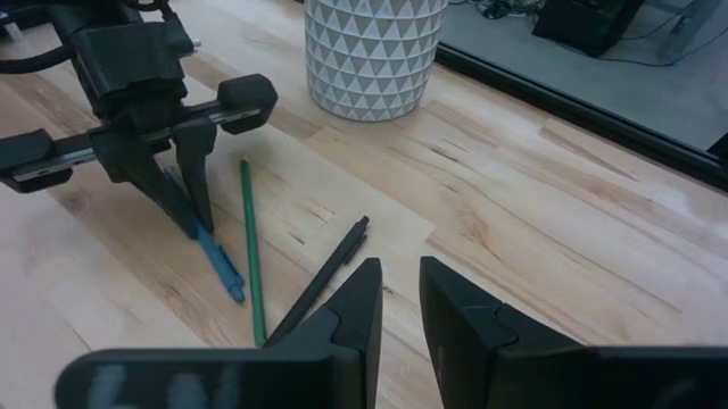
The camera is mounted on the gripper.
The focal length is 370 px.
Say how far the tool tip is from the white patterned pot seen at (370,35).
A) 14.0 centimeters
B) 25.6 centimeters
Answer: B
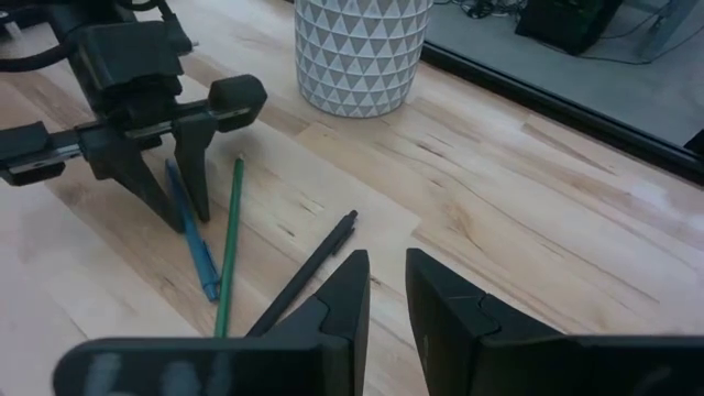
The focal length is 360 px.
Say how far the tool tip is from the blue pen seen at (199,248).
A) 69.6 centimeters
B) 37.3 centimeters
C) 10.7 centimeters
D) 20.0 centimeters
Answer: D
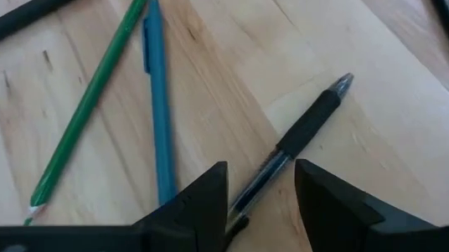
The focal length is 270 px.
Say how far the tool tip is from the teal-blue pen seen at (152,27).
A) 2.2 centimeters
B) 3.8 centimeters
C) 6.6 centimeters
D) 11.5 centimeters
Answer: D
